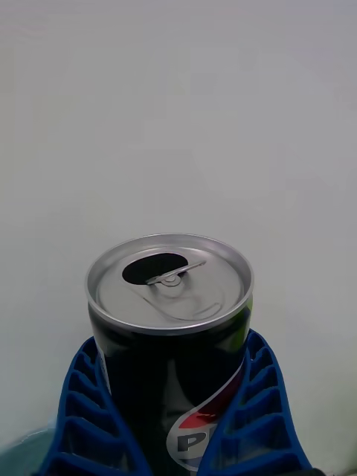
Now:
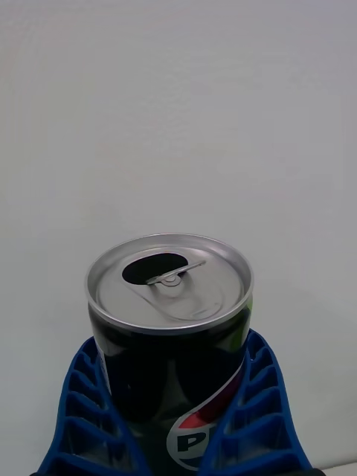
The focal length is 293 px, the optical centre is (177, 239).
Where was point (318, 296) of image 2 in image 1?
[260, 324]
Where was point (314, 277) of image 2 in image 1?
[256, 305]
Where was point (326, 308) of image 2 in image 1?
[268, 336]
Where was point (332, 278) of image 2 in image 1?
[273, 306]
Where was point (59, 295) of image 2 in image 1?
out of view
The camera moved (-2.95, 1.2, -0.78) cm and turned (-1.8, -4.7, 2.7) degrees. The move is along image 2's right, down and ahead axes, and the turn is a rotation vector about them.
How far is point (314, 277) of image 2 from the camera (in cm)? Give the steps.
In image 1: (256, 305)
Lens distortion: small
Without the rotation = (256, 305) rotated by (1.8, 4.7, -2.7) degrees = (285, 293)
Shift in x = 285 − 314 = -29 px
Pixels from centre = 285 − 177 = 108 px
Depth = (focal length × move right − pixels from centre × move ahead) ÷ shift = (293 × (-2.95) − 108 × (-0.78)) ÷ (-29) = (-864.35 − (-84.24)) ÷ (-29) = -780.11 ÷ (-29) = 26.9 cm
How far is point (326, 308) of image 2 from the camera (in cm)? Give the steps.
In image 1: (268, 336)
Lens distortion: small
Without the rotation = (268, 336) rotated by (1.8, 4.7, -2.7) degrees = (298, 324)
Shift in x = 298 − 326 = -28 px
Pixels from centre = 298 − 177 = 121 px
Depth = (focal length × move right − pixels from centre × move ahead) ÷ shift = (293 × (-2.95) − 121 × (-0.78)) ÷ (-28) = (-864.35 − (-94.38)) ÷ (-28) = -769.97 ÷ (-28) = 27.5 cm
